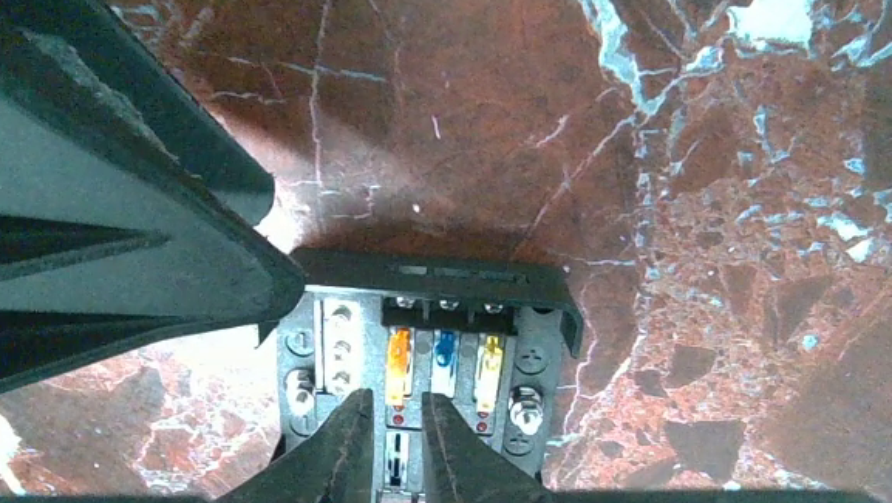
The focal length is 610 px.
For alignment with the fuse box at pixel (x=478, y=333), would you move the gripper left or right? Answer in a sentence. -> Measured against the claw, the fuse box at pixel (x=478, y=333) lies right.
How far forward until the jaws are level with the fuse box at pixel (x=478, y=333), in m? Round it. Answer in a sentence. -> The gripper's remaining advance to be level with the fuse box at pixel (x=478, y=333) is 0.02 meters.
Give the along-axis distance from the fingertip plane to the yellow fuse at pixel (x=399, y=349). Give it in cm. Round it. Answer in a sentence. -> The approach depth from the fingertips to the yellow fuse at pixel (x=399, y=349) is about 2 centimeters.
